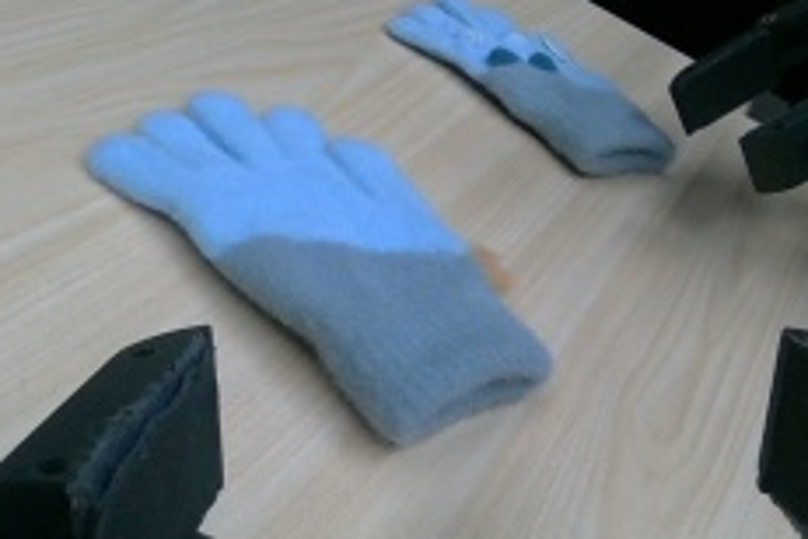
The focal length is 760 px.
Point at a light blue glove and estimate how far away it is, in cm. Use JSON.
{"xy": [554, 92], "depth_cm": 30.8}
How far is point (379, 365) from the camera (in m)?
0.170
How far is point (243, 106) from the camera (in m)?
0.236
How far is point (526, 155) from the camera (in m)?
0.291
